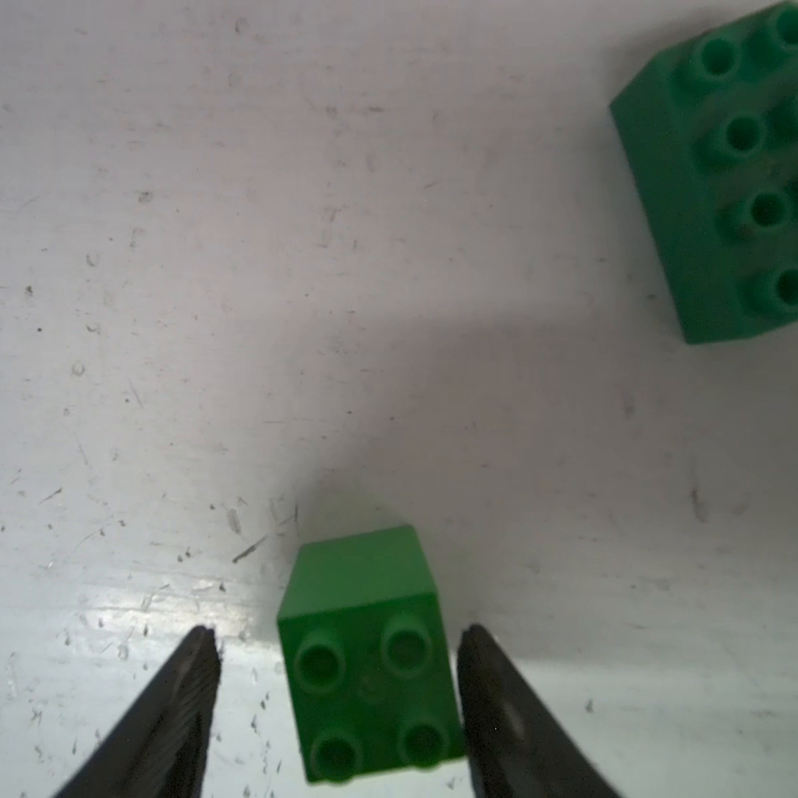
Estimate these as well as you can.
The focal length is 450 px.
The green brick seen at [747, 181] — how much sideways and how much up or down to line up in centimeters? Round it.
right: 9, up: 8
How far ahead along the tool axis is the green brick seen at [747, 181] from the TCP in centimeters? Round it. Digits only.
5
